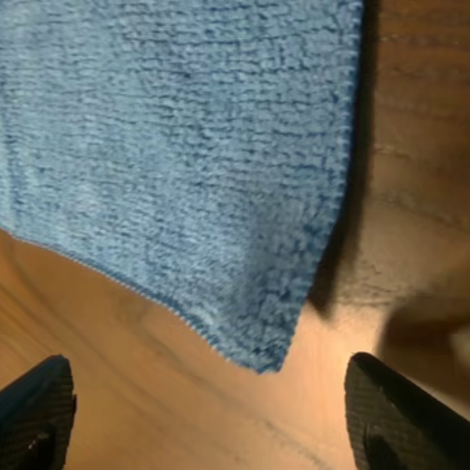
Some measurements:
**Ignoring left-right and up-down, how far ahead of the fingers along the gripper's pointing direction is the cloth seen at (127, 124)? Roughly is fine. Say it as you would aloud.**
Six centimetres.

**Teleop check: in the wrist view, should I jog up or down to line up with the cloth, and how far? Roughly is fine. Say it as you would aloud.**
Up five centimetres.

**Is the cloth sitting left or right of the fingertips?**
Left.

